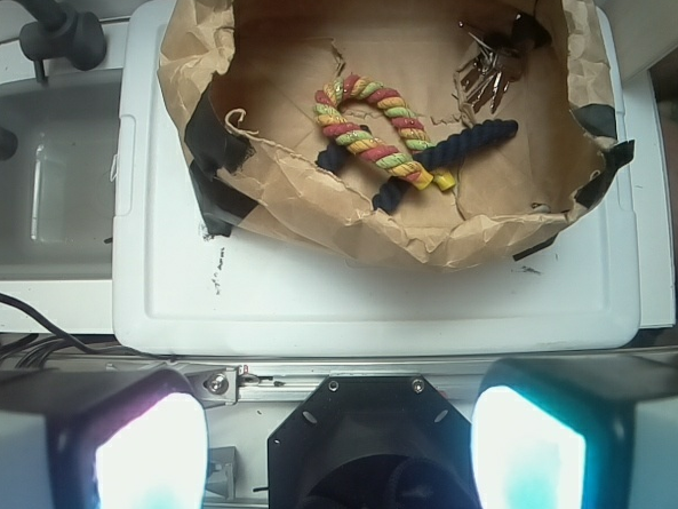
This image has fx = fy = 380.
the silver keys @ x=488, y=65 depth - 11.6 inches.
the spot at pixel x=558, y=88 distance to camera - 11.0 inches.
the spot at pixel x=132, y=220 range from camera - 11.1 inches.
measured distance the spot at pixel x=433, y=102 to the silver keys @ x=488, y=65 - 2.0 inches.
